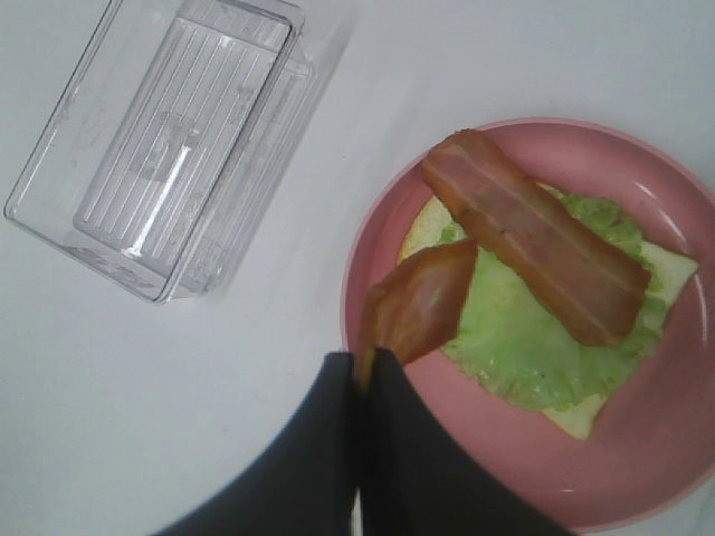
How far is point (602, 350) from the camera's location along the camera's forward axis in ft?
0.90

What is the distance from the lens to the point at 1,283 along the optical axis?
40.2 cm

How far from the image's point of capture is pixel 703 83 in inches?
12.19

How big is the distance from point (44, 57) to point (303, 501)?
462 millimetres

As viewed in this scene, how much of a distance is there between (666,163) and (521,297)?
0.10m

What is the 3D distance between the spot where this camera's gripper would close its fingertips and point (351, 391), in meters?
0.02

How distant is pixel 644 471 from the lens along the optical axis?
0.28 m

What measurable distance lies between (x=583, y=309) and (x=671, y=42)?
0.16 metres

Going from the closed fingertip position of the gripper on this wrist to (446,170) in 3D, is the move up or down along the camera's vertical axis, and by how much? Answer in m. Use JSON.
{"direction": "up", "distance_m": 0.073}

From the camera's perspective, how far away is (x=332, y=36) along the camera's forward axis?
0.37 m

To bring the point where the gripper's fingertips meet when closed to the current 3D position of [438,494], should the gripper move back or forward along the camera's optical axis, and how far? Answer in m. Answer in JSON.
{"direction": "back", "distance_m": 0.052}

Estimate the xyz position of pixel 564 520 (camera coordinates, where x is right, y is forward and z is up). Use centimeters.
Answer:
(9.9, 27.2, -13.1)

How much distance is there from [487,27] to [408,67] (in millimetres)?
53

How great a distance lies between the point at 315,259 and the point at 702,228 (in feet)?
0.69

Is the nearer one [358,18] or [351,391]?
[351,391]

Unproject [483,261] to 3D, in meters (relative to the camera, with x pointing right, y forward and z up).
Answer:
(0.066, 0.294, -0.007)

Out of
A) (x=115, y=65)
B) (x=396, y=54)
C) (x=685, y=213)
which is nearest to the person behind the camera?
(x=685, y=213)

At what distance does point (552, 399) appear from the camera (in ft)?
0.91

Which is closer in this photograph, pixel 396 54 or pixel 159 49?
pixel 396 54

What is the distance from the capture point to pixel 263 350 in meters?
0.35

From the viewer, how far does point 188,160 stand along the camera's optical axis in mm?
377

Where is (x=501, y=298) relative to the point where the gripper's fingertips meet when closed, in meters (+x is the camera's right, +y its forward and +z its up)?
(0.074, 0.169, 0.005)

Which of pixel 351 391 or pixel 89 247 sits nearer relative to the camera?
pixel 351 391

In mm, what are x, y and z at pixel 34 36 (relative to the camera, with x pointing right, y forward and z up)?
(-248, 432, 162)

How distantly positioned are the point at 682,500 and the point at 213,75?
14.60 inches

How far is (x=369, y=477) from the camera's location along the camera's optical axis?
10.0 centimetres

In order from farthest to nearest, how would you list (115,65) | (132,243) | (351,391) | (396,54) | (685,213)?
(115,65) > (132,243) > (396,54) > (685,213) > (351,391)
